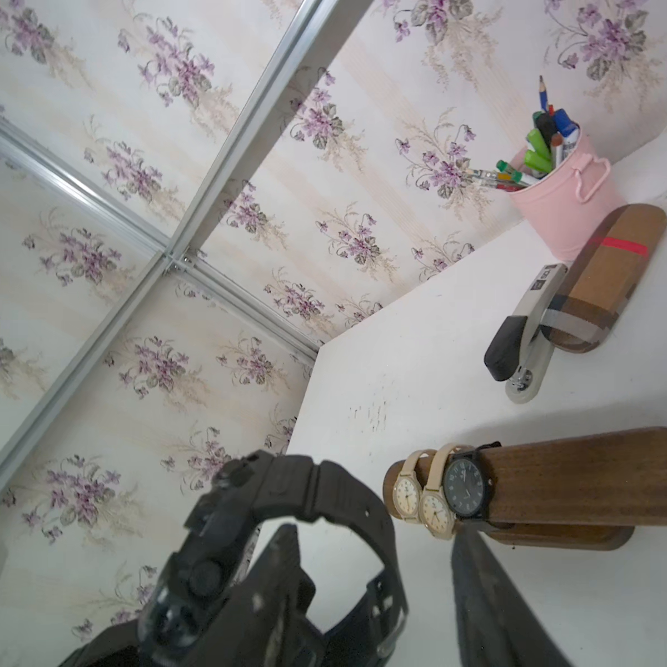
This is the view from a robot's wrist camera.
Query: How far are the gripper fingertips from the stand at 600,480, in meters? Answer in JSON.
Result: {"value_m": 0.198}
